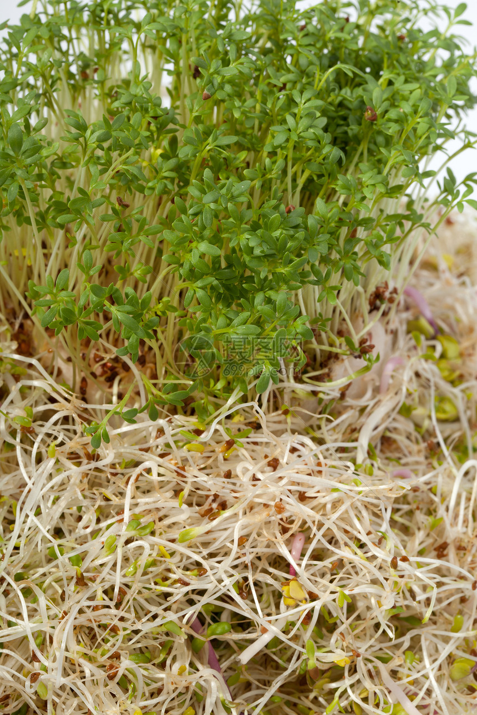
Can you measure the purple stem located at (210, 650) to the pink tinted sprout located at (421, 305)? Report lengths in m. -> 0.091 m
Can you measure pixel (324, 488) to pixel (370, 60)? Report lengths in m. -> 0.078 m
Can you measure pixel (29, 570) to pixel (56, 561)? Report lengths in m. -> 0.009 m
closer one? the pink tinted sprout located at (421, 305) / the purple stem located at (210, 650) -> the purple stem
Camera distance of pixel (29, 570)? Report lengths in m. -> 0.145 m
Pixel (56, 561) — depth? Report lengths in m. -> 0.139 m
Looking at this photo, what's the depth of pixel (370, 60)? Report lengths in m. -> 0.160 m
